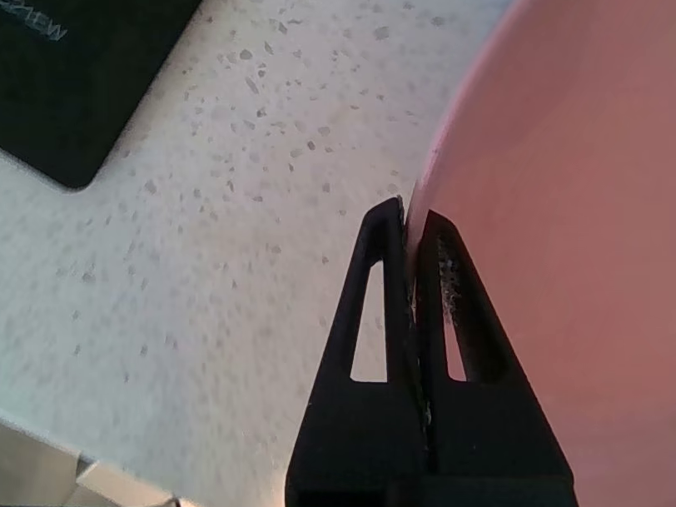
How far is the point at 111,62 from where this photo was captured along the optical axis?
0.585ft

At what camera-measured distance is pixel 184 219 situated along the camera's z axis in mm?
203

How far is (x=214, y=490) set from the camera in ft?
0.811

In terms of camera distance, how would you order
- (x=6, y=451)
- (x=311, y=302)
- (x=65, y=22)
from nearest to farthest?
1. (x=65, y=22)
2. (x=311, y=302)
3. (x=6, y=451)

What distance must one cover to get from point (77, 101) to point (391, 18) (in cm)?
11.0

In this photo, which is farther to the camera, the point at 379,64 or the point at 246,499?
the point at 246,499

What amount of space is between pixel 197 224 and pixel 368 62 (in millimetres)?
86

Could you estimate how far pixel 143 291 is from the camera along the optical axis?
0.211 m

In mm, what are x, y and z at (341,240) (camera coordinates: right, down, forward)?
(1, -5, 212)

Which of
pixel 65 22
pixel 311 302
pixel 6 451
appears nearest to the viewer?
pixel 65 22

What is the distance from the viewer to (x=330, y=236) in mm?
211

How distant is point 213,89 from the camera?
0.186m

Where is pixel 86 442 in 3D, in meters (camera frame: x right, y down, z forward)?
(-0.106, 0.080, 0.230)

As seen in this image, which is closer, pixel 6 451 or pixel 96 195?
pixel 96 195

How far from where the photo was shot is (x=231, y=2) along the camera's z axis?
176mm

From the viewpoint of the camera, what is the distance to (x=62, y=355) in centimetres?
21.6

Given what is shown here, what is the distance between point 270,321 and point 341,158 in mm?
73

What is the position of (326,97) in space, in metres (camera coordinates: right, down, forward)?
(-0.004, -0.056, 0.192)

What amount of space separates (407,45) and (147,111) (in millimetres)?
93

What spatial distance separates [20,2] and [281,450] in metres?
0.199

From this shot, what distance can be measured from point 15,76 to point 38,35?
0.015 meters

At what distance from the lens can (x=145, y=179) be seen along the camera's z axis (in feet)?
0.641

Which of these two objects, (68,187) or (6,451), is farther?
(6,451)
